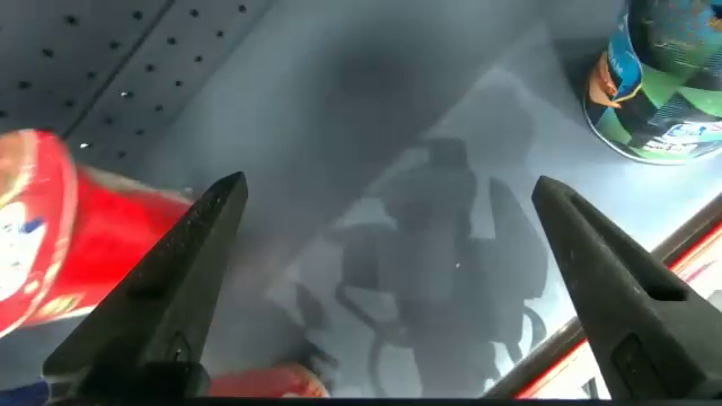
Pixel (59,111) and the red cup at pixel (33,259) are 5.1 inches apart.
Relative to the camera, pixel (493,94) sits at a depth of 7.7 inches.
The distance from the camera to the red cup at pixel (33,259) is 6.1 inches.
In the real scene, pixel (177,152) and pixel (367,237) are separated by 6.6 inches, point to point.
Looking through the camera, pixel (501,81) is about 7.7 inches away.
